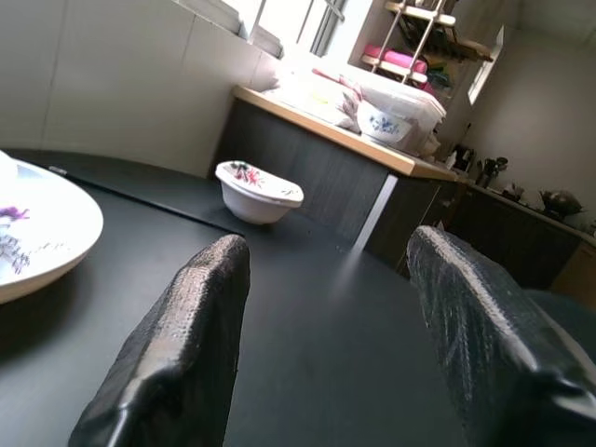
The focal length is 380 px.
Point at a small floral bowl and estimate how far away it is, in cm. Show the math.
Position in the image: (382, 126)
Edge pixels: (356, 114), (404, 137)
Apparent size = sqrt((404 - 356)^2 + (137 - 114)^2) = 53 px
Real size: about 10.8 cm
Depth = focal length * real size / apparent size = 380 * 10.8 / 53 = 77.4 cm
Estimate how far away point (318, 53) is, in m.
1.15
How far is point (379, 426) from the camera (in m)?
0.27
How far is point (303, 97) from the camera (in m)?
0.83
